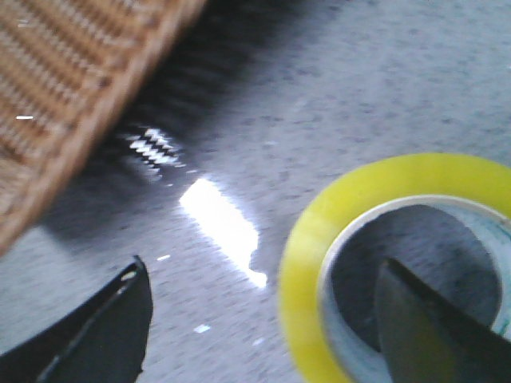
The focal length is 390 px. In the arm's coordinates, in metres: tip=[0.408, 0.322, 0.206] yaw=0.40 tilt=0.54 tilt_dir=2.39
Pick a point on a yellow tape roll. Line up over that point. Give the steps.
Yellow tape roll: at (467, 177)
Spot straight below the gripper: (286, 274)
Offset right in the image ≈ 0.070 m
Offset up in the image ≈ 0.034 m
Image right, in the arm's axes = (cos(yaw), sin(yaw)) = (cos(0.40), sin(0.40)) = (0.921, 0.389)
Image up, in the arm's axes = (-sin(yaw), cos(yaw)) = (-0.389, 0.921)
Move = offset right * image right + offset up * image up = 0.070 * (0.921, 0.389) + 0.034 * (-0.389, 0.921) = (0.051, 0.059) m
New position = tip + move = (0.408, 0.322) + (0.051, 0.059) = (0.459, 0.381) m
Distance to move = sqrt(0.051^2 + 0.059^2) = 0.078 m
Lined up to begin with (within 0.02 m)? 0.078 >= 0.02, so no
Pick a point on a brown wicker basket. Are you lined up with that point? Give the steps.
Brown wicker basket: at (77, 57)
Spot straight below the gripper: (286, 274)
Offset right in the image ≈ -0.118 m
Offset up in the image ≈ 0.118 m
Image right, in the arm's axes = (cos(yaw), sin(yaw)) = (cos(0.40), sin(0.40)) = (0.921, 0.389)
Image up, in the arm's axes = (-sin(yaw), cos(yaw)) = (-0.389, 0.921)
Move = offset right * image right + offset up * image up = -0.118 * (0.921, 0.389) + 0.118 * (-0.389, 0.921) = (-0.155, 0.063) m
New position = tip + move = (0.408, 0.322) + (-0.155, 0.063) = (0.253, 0.385) m
Distance to move = sqrt((-0.155)^2 + 0.063^2) = 0.167 m
Lined up (within 0.02 m)? 0.167 >= 0.02, so no
